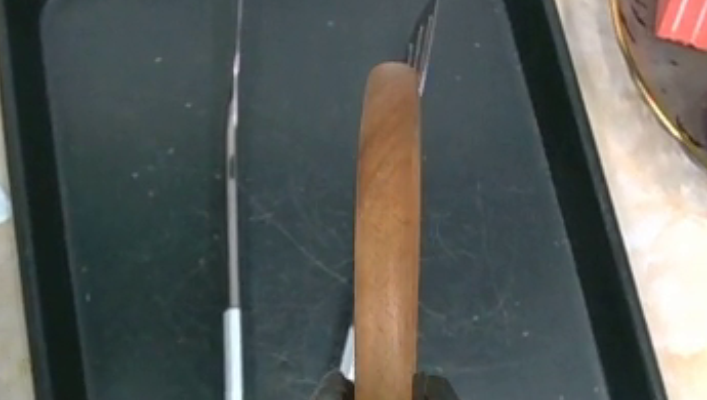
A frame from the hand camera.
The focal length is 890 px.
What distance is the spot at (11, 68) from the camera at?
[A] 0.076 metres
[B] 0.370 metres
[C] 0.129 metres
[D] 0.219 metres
B
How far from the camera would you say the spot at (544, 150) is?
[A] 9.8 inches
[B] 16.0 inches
B
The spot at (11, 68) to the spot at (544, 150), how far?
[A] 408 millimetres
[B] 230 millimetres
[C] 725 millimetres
B
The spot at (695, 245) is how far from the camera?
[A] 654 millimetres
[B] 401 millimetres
B
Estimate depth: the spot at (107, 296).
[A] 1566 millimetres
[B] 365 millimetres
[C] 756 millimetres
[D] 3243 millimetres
B
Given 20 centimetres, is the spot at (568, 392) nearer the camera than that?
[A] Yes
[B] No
B
